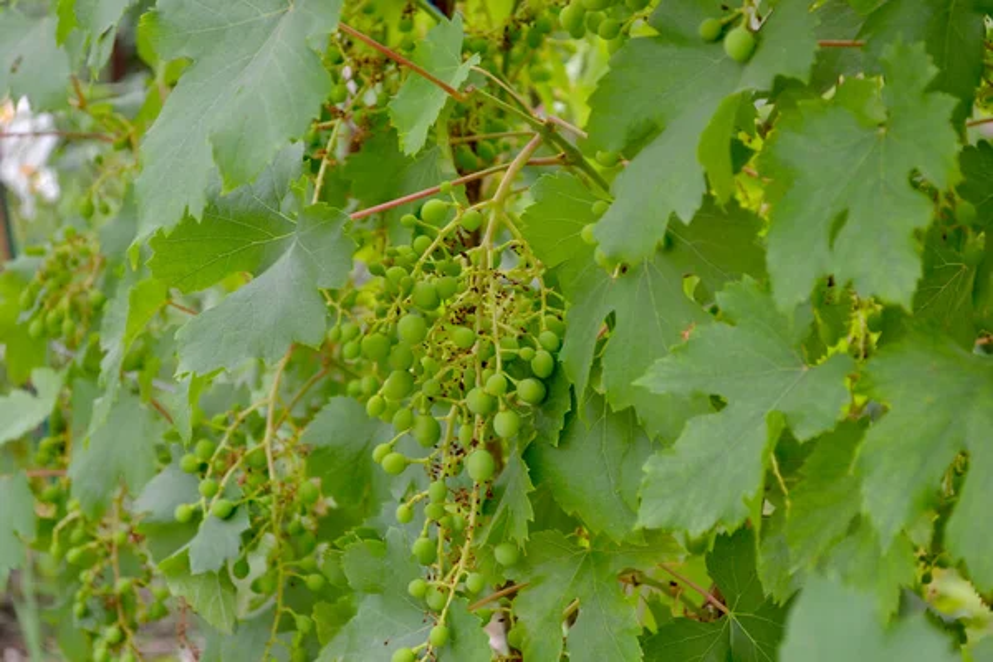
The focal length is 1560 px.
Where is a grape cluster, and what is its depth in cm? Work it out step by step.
Location: (63, 288)
Endpoints: (52, 338), (75, 229)
Size in pixels = √((75 − 52)² + (338 − 229)²) = 111 px
Physical size ≈ 6.4 cm
Depth = focal length × physical size ÷ size in pixels = 1560 × 6.4 ÷ 111 = 89.9 cm
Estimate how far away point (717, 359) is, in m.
0.55
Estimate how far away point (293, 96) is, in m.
0.60
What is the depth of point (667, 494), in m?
0.54
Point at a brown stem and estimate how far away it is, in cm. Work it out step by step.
Location: (454, 182)
Endpoints: (351, 215), (560, 158)
Size in pixels = √((560 − 351)² + (215 − 158)²) = 217 px
Physical size ≈ 9.2 cm
Depth = focal length × physical size ÷ size in pixels = 1560 × 9.2 ÷ 217 = 66.1 cm
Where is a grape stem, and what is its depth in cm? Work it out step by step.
Location: (697, 590)
Endpoints: (659, 563), (730, 614)
Size in pixels = √((730 − 659)² + (614 − 563)²) = 87 px
Physical size ≈ 3.7 cm
Depth = focal length × physical size ÷ size in pixels = 1560 × 3.7 ÷ 87 = 66.3 cm
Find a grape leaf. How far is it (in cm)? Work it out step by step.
Location: (859, 184)
Endpoints: (786, 307), (922, 48)
Size in pixels = √((922 − 786)² + (307 − 48)²) = 293 px
Physical size ≈ 9.8 cm
Depth = focal length × physical size ÷ size in pixels = 1560 × 9.8 ÷ 293 = 52.2 cm
